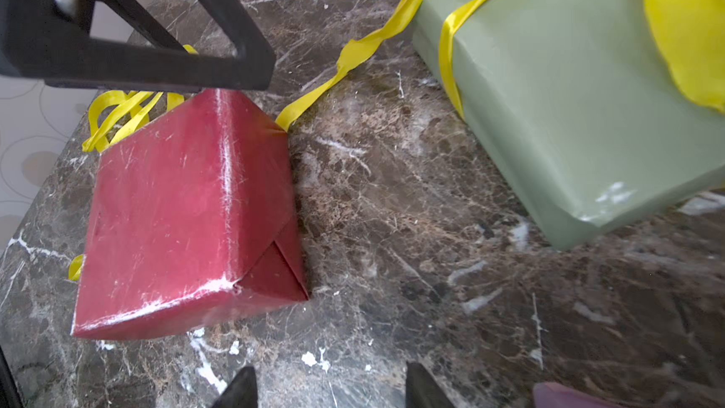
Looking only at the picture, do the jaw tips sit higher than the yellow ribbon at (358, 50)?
No.
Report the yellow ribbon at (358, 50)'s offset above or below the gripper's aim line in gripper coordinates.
Up 10.0 centimeters.
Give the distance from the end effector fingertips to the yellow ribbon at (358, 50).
About 22.5 centimeters.
